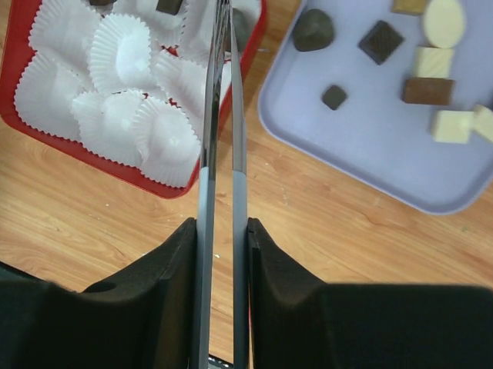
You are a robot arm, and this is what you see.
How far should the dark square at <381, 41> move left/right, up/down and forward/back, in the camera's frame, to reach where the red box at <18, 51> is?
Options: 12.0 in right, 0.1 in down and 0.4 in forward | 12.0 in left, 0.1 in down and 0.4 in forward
12.0 in left, 0.1 in down and 0.4 in forward
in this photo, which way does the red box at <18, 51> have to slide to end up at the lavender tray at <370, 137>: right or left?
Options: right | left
right
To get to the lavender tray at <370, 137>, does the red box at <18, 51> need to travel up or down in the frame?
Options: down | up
down
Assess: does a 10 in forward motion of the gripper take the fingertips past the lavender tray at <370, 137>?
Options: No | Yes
Yes
